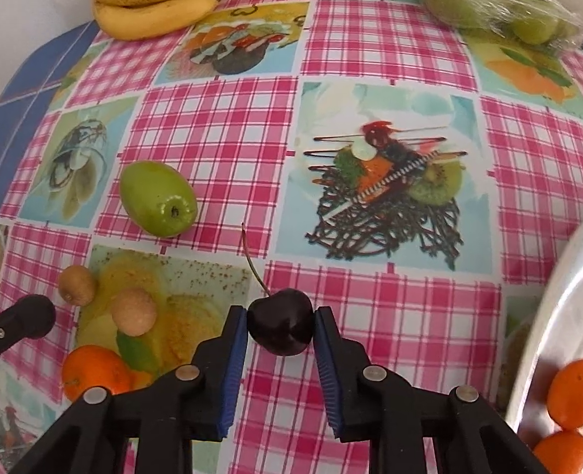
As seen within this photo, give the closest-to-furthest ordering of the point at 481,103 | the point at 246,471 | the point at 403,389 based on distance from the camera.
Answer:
the point at 403,389 → the point at 246,471 → the point at 481,103

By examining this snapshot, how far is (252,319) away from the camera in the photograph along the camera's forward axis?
0.393 feet

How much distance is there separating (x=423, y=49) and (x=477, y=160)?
101 millimetres

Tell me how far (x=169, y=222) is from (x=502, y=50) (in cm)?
28.3

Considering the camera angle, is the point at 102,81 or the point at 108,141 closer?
the point at 108,141

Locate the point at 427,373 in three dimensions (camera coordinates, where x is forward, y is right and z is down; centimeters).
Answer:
(12.6, 6.5, 6.4)

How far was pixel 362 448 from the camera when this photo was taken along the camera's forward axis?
0.119 metres

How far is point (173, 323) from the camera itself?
153 millimetres

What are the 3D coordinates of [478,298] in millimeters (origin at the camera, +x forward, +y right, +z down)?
(132, 93, 31)

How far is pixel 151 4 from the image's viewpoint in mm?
225

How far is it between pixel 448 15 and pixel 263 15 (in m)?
0.164

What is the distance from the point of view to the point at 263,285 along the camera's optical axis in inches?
5.98

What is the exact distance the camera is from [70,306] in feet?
0.545

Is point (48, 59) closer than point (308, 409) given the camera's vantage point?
No

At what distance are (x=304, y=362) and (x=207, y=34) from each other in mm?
274

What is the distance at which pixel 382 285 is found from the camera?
14.3 cm

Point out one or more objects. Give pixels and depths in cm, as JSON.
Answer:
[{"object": "pink checked tablecloth", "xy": [216, 131], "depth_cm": 18.7}, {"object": "mandarin", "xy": [95, 372], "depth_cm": 11.9}, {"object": "green fruit", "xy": [158, 206], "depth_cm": 14.1}]

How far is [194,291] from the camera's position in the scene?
0.157m
